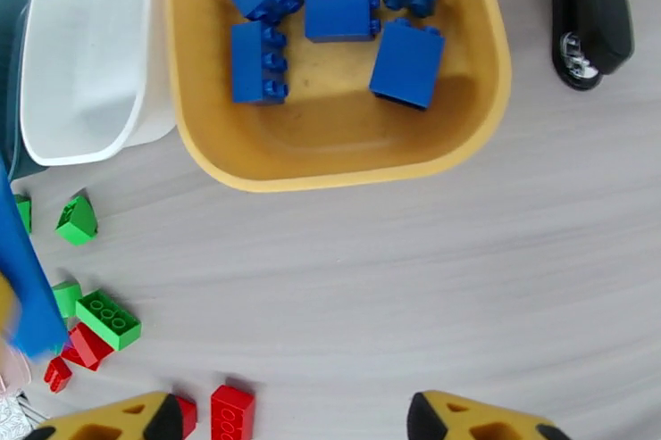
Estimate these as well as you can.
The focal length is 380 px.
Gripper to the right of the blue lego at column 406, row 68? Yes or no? No.
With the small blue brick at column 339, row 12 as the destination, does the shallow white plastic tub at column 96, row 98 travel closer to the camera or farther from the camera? Closer.
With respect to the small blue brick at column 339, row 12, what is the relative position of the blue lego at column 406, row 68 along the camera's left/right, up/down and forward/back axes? Right 3.0 cm / down 4.1 cm / back 1.5 cm.
